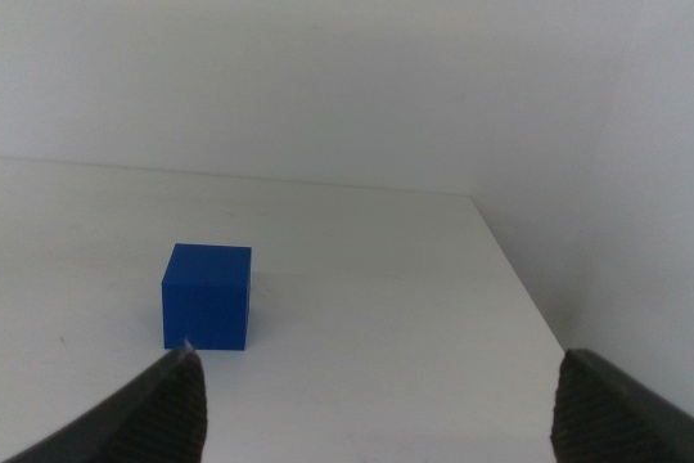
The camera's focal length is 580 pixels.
<question>What's the remaining forward stroke to the blue cube at 206,282 in centimetres? Digits only.</question>
<answer>22.9</answer>
<question>Where is the blue cube at 206,282 left-right relative to the gripper fingers, and how far in centimetres? Digits only. Count left as positive.</question>
<answer>9.8</answer>
